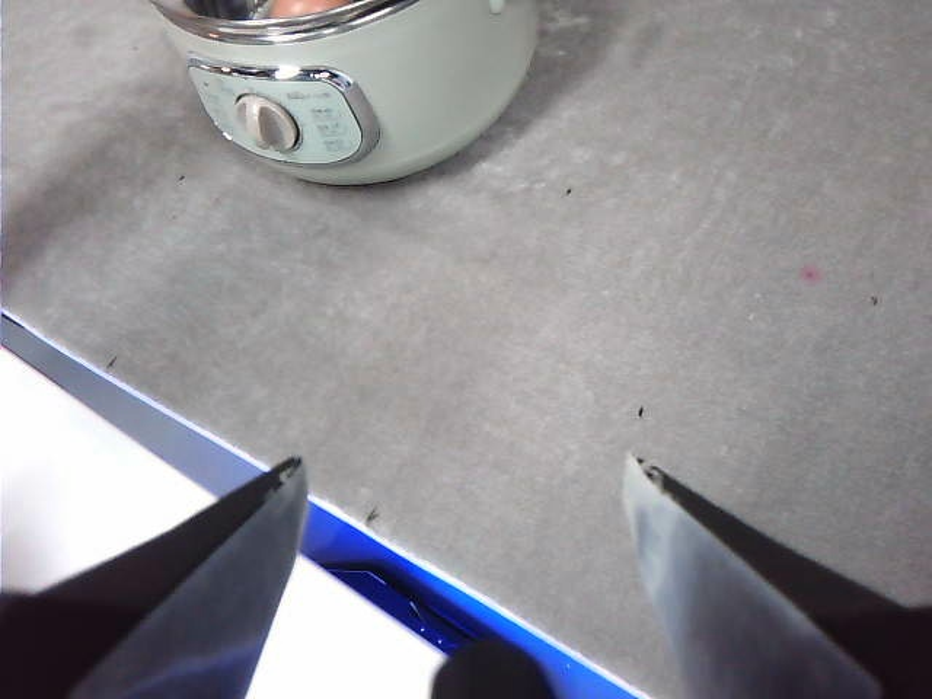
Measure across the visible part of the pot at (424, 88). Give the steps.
Physical size ≈ 20.2 cm
Edges: (198, 93), (514, 93)
Size in pixels = 514 − 198 = 316 px
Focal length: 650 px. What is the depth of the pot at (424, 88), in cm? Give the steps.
Distance = focal length × physical size / size in pixels = 650 × 20.2 / 316 = 41.6 cm
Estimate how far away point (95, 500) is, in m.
0.393
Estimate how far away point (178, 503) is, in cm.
38.5
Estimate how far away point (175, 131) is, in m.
0.528
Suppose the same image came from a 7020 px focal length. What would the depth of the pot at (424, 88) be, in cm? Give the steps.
Distance = focal length × physical size / size in pixels = 7020 × 20.2 / 316 = 448.7 cm
